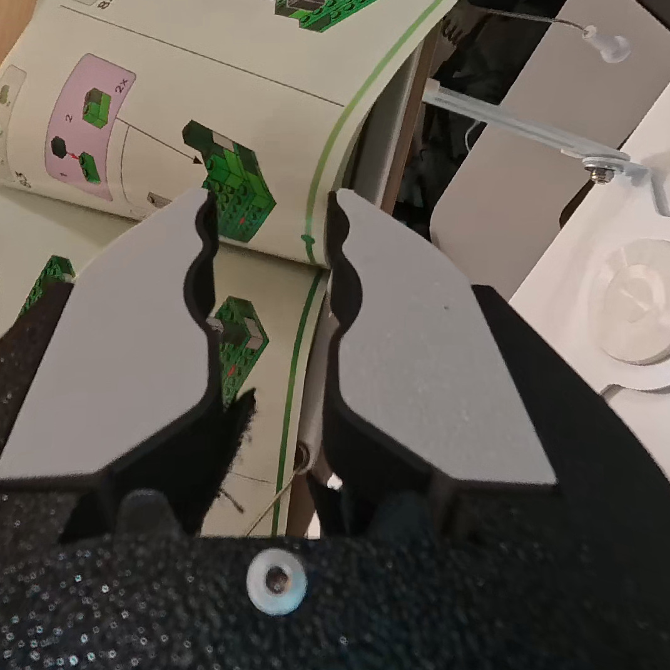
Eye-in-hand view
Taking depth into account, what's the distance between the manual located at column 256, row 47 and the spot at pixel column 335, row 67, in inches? 1.3 inches
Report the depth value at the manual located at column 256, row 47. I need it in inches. 6.4 inches
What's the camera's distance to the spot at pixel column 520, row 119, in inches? 9.8 inches
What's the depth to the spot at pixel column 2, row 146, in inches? 7.7 inches
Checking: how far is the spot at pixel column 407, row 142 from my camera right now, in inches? 8.2 inches
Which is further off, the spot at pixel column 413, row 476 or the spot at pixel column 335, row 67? the spot at pixel column 335, row 67
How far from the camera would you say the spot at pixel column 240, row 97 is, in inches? 6.4 inches
